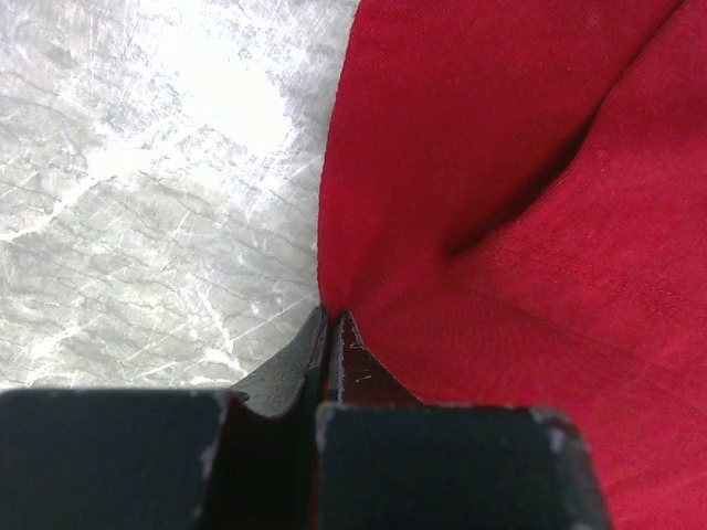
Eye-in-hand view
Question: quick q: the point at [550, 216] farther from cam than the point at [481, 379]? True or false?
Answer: false

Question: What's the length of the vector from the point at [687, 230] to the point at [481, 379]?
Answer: 81 mm

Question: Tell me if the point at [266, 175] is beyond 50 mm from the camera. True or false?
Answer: true

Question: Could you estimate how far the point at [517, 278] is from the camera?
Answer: 134 mm

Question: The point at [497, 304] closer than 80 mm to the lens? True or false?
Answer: false

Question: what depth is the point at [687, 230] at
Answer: 128 mm

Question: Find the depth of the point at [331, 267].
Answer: 138 mm

